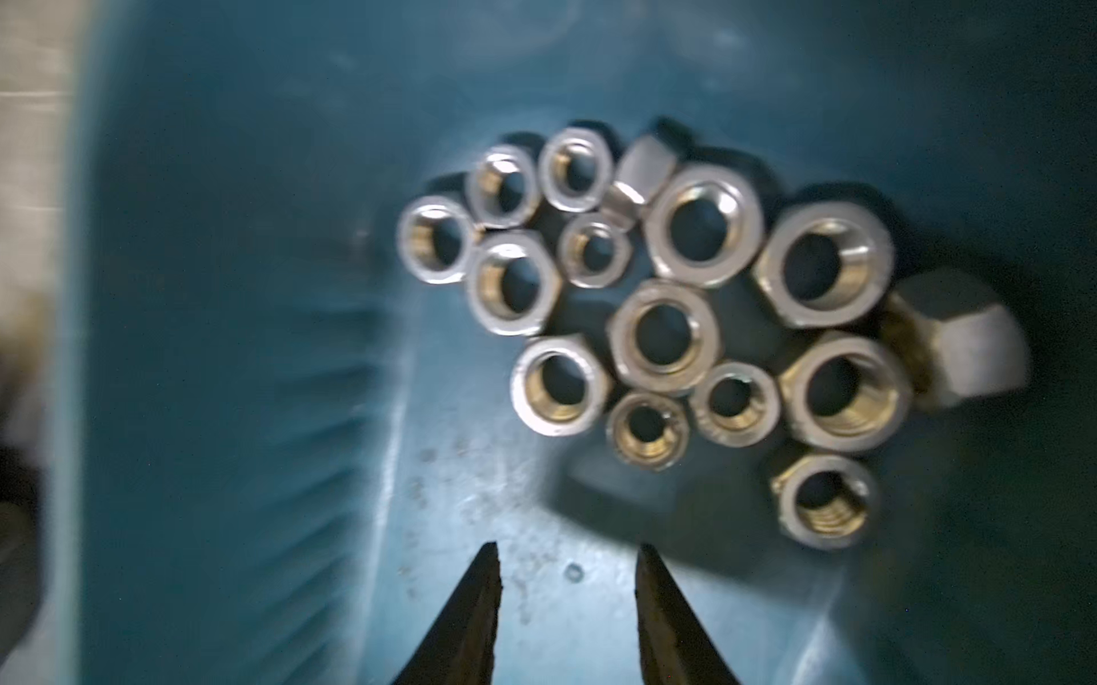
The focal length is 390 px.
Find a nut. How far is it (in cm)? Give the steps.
Pixel: (954, 334)
Edge pixels: (935, 270), (970, 398)
Apparent size = sqrt((970 - 935)^2 + (398 - 270)^2) = 133 px
Actual size ≈ 2.4 cm
Depth = focal length * actual size / apparent size = 390 * 2.4 / 133 = 7.0 cm
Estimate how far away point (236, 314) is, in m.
0.086
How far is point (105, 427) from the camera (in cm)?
7.2
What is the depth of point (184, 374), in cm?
8.1
